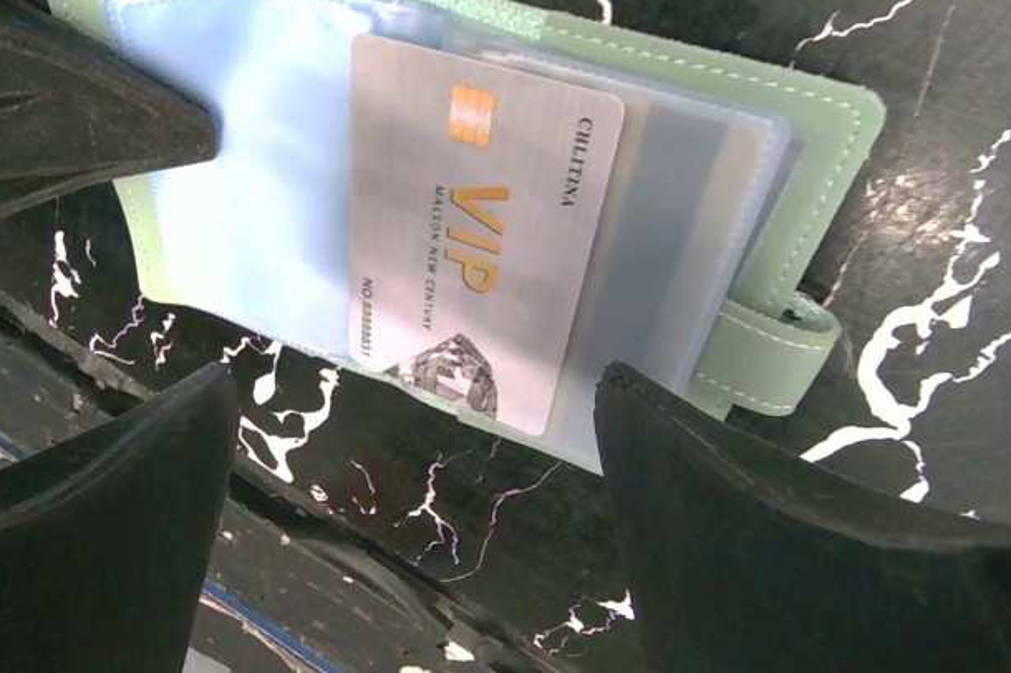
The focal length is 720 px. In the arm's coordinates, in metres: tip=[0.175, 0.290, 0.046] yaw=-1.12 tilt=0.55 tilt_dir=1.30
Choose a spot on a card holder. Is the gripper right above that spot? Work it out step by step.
Card holder: at (284, 2)
Where the gripper would land: (453, 324)
Error right in the picture ≈ -0.037 m
Error up in the picture ≈ 0.068 m
Picture right, in the arm's axes = (cos(yaw), sin(yaw)) = (cos(-1.12), sin(-1.12)) = (0.436, -0.900)
Picture up, in the arm's axes = (-sin(yaw), cos(yaw)) = (0.900, 0.436)
Move = error right × picture right + error up × picture up = -0.037 × (0.436, -0.900) + 0.068 × (0.900, 0.436) = (0.045, 0.063) m
New position = tip + move = (0.175, 0.290) + (0.045, 0.063) = (0.220, 0.353) m
Length of the move = √(0.045² + 0.063²) = 0.077 m
Lined up (within 0.02 m)? 0.077 ≥ 0.02, so no
